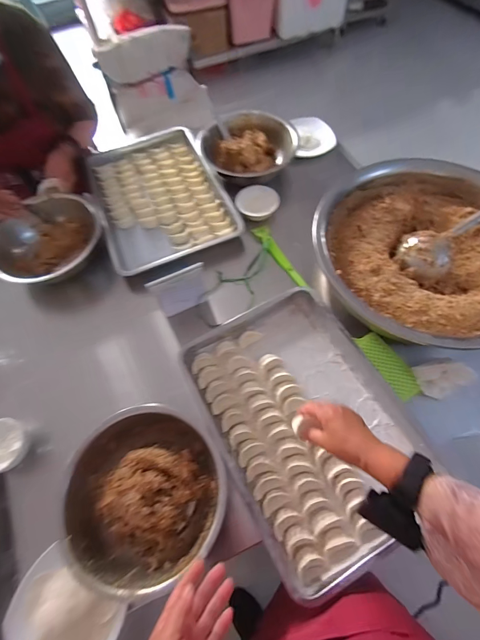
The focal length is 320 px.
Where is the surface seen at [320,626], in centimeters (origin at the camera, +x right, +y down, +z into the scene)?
(11.8, 45.2, 47.6)

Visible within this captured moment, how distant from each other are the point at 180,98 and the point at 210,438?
1.407m

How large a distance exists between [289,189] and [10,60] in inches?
32.41

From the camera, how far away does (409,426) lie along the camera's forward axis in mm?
613

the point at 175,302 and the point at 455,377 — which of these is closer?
the point at 455,377

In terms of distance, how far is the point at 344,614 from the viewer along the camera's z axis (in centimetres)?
47.9

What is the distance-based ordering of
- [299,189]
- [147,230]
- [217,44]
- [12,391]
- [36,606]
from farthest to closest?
[217,44] → [299,189] → [147,230] → [12,391] → [36,606]

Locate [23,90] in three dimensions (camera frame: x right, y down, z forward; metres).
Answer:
(-0.592, -0.628, 0.881)

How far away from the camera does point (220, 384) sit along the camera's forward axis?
26.78 inches

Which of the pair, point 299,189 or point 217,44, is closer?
point 299,189

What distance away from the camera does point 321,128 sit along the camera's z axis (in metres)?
1.055

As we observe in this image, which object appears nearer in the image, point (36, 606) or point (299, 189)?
point (36, 606)

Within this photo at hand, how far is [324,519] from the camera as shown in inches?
22.25

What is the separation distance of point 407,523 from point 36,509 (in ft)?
2.231

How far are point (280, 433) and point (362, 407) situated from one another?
0.598 feet

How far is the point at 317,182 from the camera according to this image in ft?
3.348

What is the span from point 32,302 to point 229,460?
69.0 cm

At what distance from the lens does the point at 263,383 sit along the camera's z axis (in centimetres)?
68.8

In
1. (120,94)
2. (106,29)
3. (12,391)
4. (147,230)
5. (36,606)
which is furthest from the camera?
(106,29)

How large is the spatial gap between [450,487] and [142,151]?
3.707 ft

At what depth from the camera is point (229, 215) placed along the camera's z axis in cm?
87.5

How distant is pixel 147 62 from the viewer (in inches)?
49.09

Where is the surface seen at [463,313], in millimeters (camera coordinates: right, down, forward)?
(426, -13, 615)
